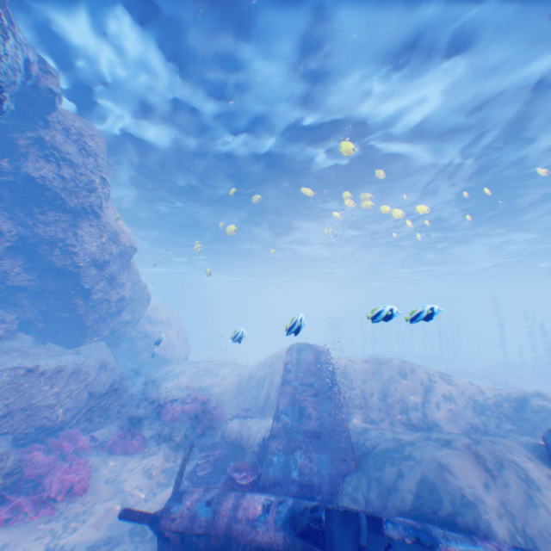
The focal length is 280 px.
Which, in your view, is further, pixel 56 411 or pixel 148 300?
pixel 148 300

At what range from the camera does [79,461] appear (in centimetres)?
883

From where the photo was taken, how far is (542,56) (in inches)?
323

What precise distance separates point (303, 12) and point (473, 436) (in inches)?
446

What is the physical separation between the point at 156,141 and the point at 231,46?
603cm

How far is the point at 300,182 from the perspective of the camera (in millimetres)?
15734

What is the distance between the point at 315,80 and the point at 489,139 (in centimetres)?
831

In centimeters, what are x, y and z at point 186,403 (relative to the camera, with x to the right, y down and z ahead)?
(-441, 633, 1364)

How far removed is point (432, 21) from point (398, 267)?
33.3 metres

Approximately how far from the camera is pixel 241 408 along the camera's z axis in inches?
453

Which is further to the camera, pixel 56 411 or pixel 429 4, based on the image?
pixel 56 411

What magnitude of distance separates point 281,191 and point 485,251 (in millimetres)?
25183

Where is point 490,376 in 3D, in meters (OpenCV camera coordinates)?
(19.50, 9.19, 25.02)

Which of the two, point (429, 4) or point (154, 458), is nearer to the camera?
point (429, 4)

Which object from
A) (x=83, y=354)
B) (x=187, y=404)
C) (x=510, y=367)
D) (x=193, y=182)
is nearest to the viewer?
(x=83, y=354)

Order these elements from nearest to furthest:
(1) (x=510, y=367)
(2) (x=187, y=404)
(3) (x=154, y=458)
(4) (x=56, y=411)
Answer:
(4) (x=56, y=411)
(3) (x=154, y=458)
(2) (x=187, y=404)
(1) (x=510, y=367)

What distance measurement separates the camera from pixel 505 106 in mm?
10070

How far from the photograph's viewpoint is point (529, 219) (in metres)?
20.4

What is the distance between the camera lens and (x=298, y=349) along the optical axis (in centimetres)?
1152

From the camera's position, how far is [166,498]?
27.5 ft

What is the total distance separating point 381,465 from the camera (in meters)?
6.88

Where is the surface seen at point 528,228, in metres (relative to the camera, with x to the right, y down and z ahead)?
(20.35, -3.78, 22.19)

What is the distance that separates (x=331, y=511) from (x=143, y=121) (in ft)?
46.2
